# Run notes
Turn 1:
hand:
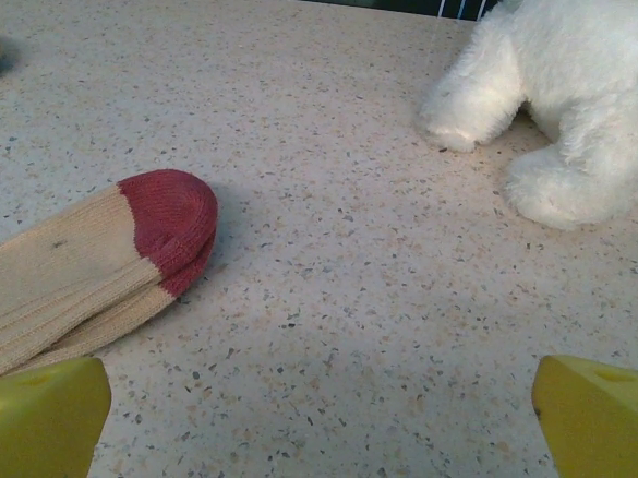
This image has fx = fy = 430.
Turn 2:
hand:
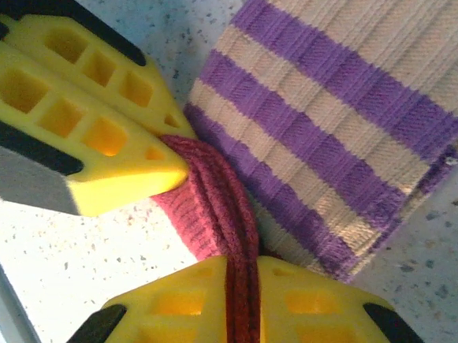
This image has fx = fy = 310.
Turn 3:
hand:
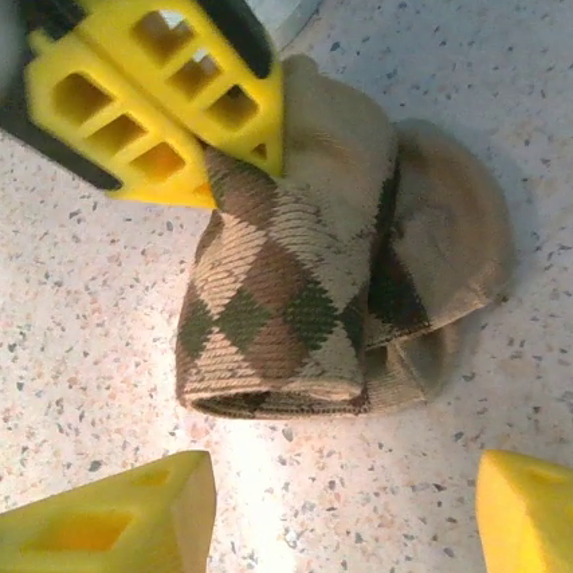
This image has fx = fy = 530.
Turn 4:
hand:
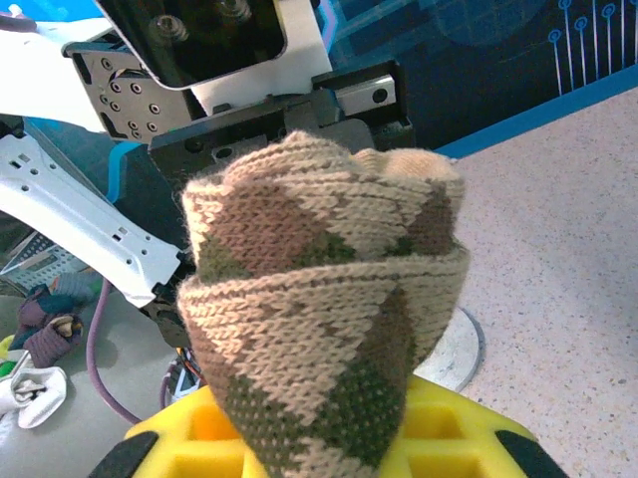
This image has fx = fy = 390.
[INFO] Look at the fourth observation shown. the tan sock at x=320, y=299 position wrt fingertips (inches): 0.1 left, then 1.6 up, then 0.9 back
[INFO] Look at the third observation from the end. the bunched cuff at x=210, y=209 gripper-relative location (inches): 0.4 left, then 0.6 up, then 0.4 forward
